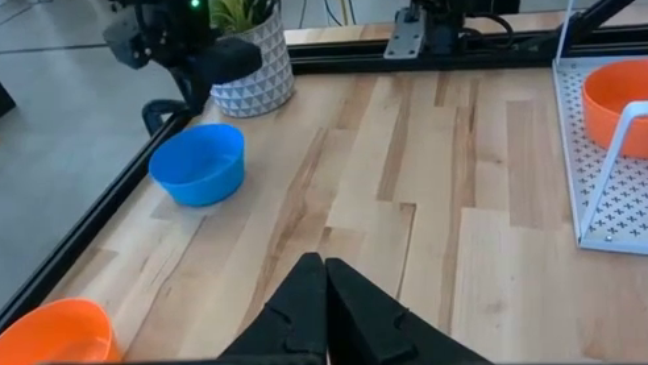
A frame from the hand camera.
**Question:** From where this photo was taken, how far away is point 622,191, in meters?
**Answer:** Approximately 0.417 m.

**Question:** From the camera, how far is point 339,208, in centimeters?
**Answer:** Approximately 46.2 cm.

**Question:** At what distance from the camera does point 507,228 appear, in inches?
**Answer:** Approximately 16.1 in.

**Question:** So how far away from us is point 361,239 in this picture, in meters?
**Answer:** Approximately 0.425 m.

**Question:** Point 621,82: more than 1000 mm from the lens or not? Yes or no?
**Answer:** No.

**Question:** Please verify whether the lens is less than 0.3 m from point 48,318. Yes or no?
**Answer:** No.

